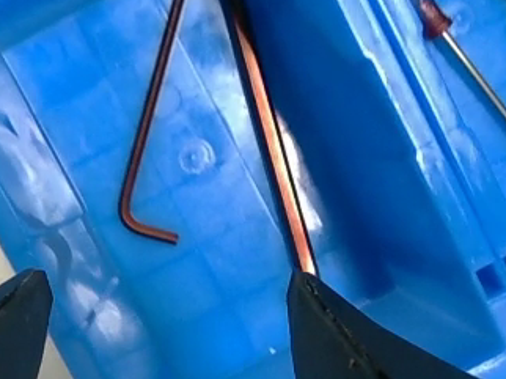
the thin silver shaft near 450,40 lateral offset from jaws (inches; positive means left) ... -5.2
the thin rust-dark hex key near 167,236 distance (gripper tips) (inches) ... 6.5
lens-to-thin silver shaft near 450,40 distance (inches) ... 12.0
